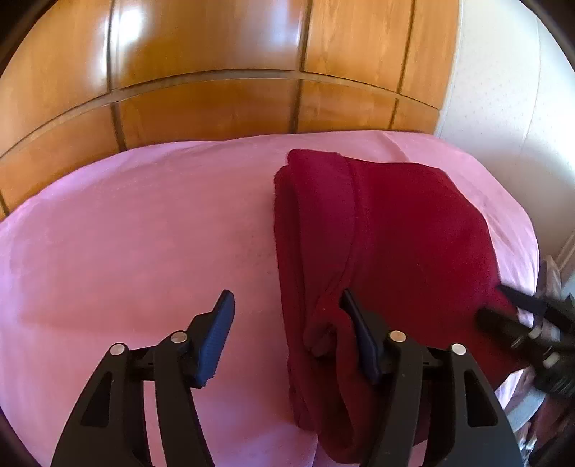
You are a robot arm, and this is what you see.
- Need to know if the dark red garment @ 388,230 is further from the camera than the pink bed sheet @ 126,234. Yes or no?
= no
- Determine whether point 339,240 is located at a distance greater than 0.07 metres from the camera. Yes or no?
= yes
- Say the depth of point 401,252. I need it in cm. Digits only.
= 14.1
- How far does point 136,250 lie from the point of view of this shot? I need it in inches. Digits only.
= 6.9
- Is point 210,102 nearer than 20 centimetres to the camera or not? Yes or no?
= no
